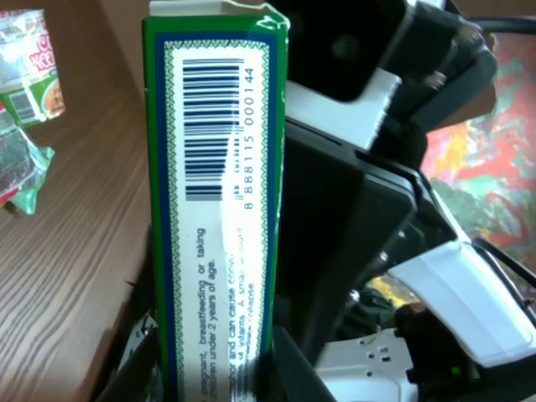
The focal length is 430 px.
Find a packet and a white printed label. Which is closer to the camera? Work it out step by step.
Packet: at (12, 44), depth ≈ 40.4 cm
White printed label: at (220, 84), depth ≈ 6.6 cm
Compare the depths: 6.6 < 40.4
Answer: white printed label
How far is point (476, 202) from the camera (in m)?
2.68
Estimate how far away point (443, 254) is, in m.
0.28
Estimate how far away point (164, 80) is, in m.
0.07
